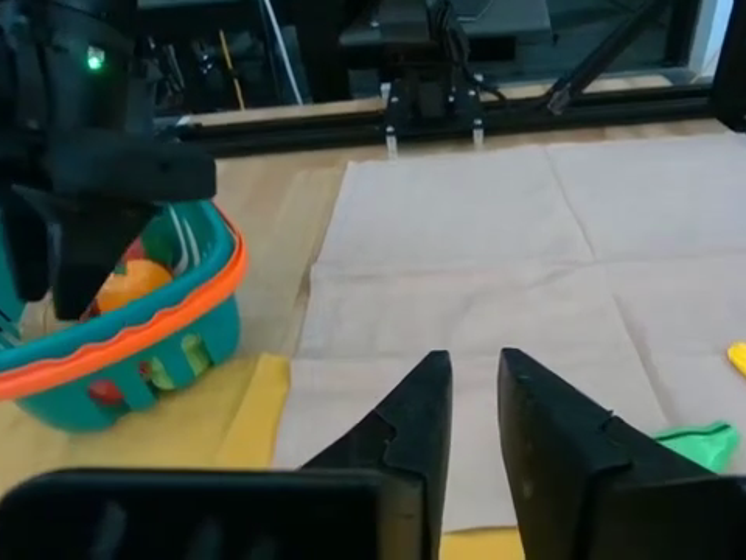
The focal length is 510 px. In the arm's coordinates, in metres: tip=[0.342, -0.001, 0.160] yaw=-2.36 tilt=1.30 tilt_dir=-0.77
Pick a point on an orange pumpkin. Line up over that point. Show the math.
Orange pumpkin: pixel (143, 277)
Going straight down, the gripper lands: below the picture
Offset right in the picture: about -0.230 m
Offset up in the picture: about 0.223 m
Picture right, in the arm's axes = (cos(yaw), sin(yaw)) = (cos(-2.36), sin(-2.36)) = (-0.710, -0.704)
Picture up, in the arm's axes = (-sin(yaw), cos(yaw)) = (0.704, -0.710)
Move = offset right * picture right + offset up * picture up = -0.230 * (-0.710, -0.704) + 0.223 * (0.704, -0.710) = (0.320, 0.004) m
Goal = tip + move = (0.342, -0.001) + (0.320, 0.004) = (0.662, 0.003) m
Distance to move = sqrt(0.320^2 + 0.004^2) = 0.320 m
Lined up before moving (within 0.02 m)? 0.320 >= 0.02, so no
